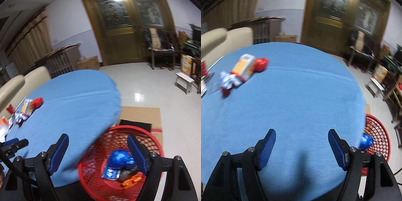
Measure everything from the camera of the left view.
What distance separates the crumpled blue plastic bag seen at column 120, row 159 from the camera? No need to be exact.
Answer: Roughly 0.24 m from the viewpoint.
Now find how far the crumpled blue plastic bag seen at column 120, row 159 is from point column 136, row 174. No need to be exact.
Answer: It comes to 0.10 m.
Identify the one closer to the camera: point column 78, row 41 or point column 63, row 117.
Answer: point column 63, row 117
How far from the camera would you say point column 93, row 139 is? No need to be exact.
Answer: Point column 93, row 139 sits about 0.23 m away.
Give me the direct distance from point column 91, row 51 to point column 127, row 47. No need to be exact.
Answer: Estimated: 0.98 m.
